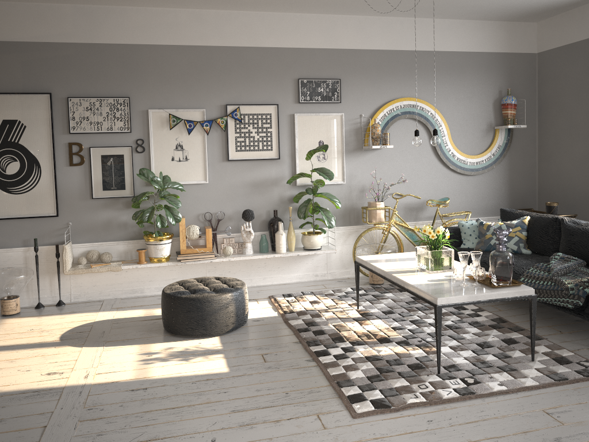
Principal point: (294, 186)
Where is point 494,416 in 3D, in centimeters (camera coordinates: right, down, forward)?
(107, 123, 273)

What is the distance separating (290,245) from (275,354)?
6.30ft

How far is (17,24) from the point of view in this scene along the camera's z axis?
16.3 ft

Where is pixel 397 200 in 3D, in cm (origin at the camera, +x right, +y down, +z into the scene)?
(118, 16, 582)

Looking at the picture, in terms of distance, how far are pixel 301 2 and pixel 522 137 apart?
3.30m

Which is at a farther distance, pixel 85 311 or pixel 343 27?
pixel 343 27

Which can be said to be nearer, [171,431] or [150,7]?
[171,431]

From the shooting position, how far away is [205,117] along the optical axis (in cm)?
542

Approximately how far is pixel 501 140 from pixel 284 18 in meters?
3.04

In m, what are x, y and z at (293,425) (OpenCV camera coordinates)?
(0.00, 1.27, 2.70)

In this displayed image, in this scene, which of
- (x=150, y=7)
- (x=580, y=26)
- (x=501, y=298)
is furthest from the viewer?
(x=580, y=26)

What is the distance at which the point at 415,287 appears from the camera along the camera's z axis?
348 cm

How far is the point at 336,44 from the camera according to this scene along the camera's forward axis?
5757mm

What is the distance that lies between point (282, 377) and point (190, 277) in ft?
8.04

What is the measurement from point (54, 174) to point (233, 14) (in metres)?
2.49

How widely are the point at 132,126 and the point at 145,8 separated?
123 cm

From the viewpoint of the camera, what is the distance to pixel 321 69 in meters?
5.73

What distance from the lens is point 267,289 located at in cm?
547

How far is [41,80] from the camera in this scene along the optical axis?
199 inches

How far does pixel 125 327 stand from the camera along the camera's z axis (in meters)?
4.36

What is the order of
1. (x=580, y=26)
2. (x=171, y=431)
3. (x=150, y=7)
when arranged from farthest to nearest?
(x=580, y=26)
(x=150, y=7)
(x=171, y=431)

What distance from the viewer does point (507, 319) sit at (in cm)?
427

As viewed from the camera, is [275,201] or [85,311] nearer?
[85,311]
